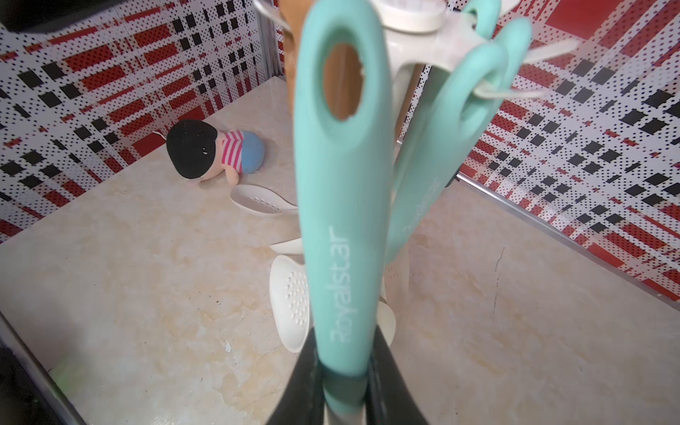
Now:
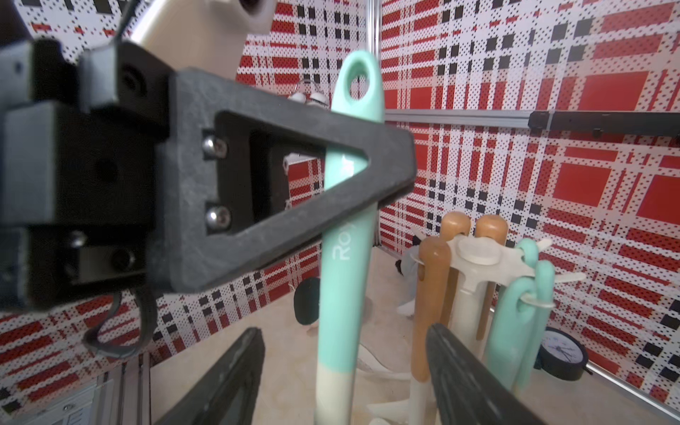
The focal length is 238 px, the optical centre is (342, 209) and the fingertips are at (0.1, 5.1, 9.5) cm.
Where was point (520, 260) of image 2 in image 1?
[470, 30]
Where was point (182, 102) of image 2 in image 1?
out of view
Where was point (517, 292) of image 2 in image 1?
[471, 77]
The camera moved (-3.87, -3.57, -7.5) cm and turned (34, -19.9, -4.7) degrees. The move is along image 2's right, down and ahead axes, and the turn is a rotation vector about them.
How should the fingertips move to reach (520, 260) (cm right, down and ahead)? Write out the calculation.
Match in image 1: (470, 30)
Lens distortion: small, but non-square pixels can throw off triangulation
Depth ≈ 15.6 cm
Right of the camera ≈ 11.7 cm
Down from the camera ≈ 3.1 cm
From the fingertips = (right, down, depth) − fingertips = (11.7, 3.1, 15.6) − (0.1, 5.1, 9.5) = (11.6, -2.0, 6.1) cm
Would closing now pinch that exact spot? no
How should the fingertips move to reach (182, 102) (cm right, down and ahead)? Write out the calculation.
Match in image 1: out of view, so can't triangulate
Depth ≈ 7.6 cm
Right of the camera ≈ -5.1 cm
Down from the camera ≈ -3.2 cm
From the fingertips = (right, down, depth) − fingertips = (-5.1, -3.2, 7.6) − (0.1, 5.1, 9.5) = (-5.2, -8.3, -1.9) cm
Would closing now pinch that exact spot? no
